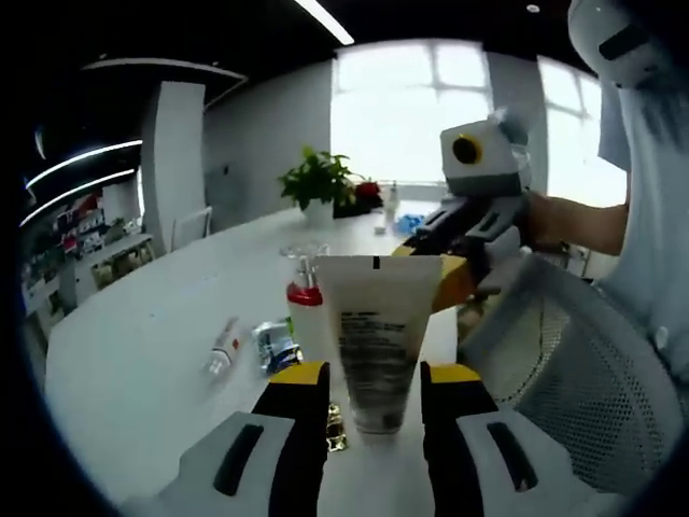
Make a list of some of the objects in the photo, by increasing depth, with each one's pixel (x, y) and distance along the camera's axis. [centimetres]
gold foil packet: [336, 438]; 17.6 cm
clear bottle: [310, 318]; 19.8 cm
blue plastic object: [407, 224]; 83.1 cm
green potted plant: [321, 182]; 94.7 cm
clear bottle: [391, 204]; 116.1 cm
red flower: [369, 189]; 143.0 cm

